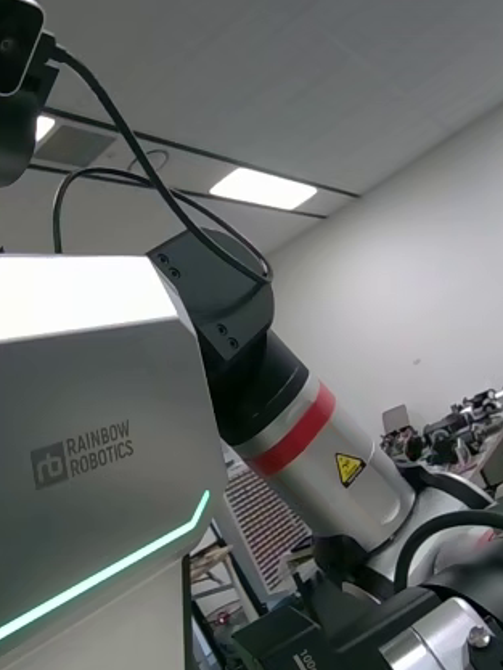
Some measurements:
Question: Who's farther from the camera here, the surface at <468, 384> or the surface at <392, 29>? Answer in JSON.
Answer: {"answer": "surface at <468, 384>"}

Question: Who's farther from the camera here, the surface at <466, 437> or the surface at <320, 200>? Answer in JSON.
Answer: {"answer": "surface at <320, 200>"}

Question: Who's farther from the camera here, the surface at <397, 357> or the surface at <97, 371>? Answer in JSON.
Answer: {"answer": "surface at <397, 357>"}

Question: Work out how far the surface at <391, 352> is from the camera's viewpoint. I need it in m. Answer in JSON.
Answer: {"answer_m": 5.11}

